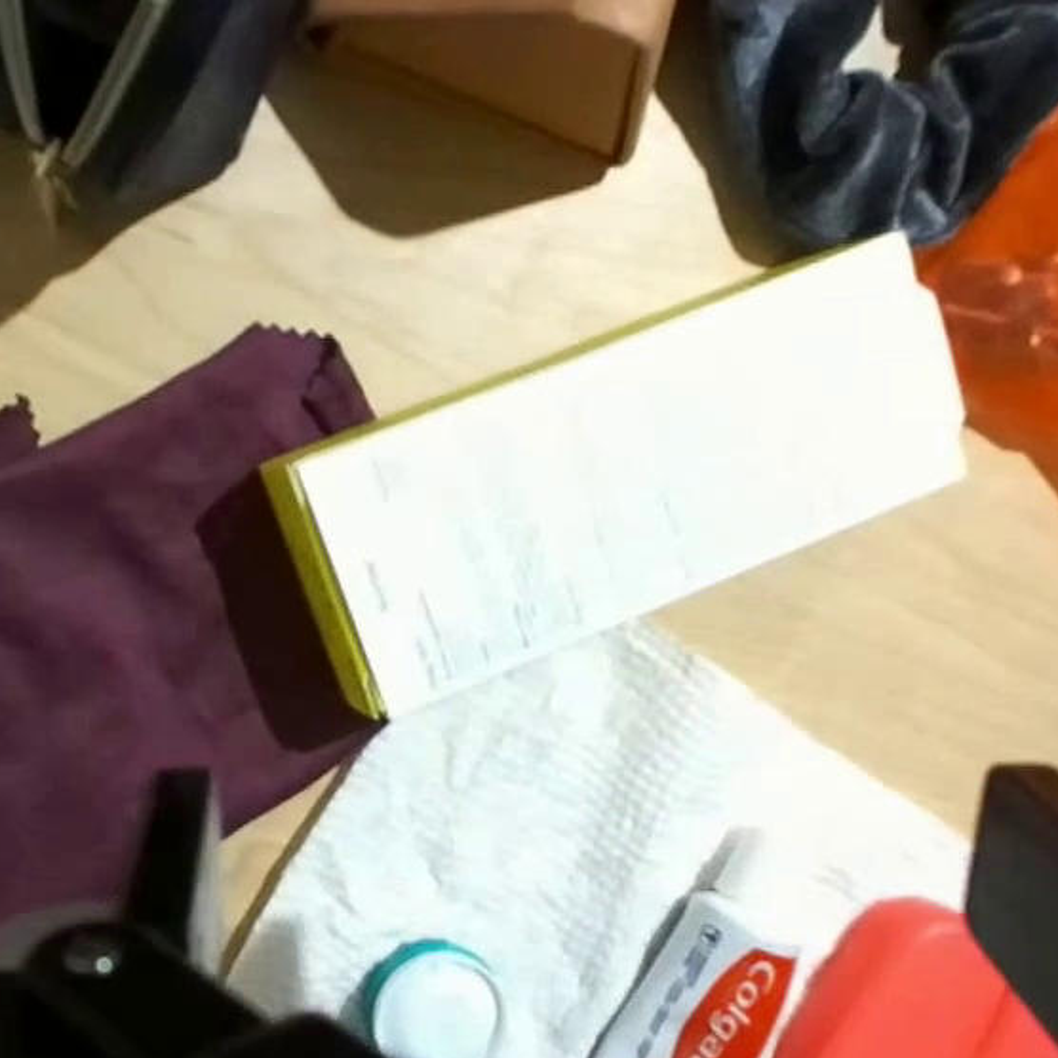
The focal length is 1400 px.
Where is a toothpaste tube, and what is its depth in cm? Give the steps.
Position in the image: (680, 1026)
Endpoints: (653, 957), (781, 1028)
Size in pixels = √((781 - 653)² + (1028 - 957)²) = 146 px
Actual size ≈ 3.3 cm
Distance = focal length × actual size / size in pixels = 1400 × 3.3 / 146 = 31.6 cm
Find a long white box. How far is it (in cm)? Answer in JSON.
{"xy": [638, 474], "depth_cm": 26.6}
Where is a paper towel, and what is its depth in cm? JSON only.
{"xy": [545, 802], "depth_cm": 30.6}
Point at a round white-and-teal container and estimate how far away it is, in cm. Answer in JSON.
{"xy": [438, 1007], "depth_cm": 30.2}
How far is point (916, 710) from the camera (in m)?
0.323
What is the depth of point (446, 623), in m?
0.260
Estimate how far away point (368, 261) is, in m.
0.282
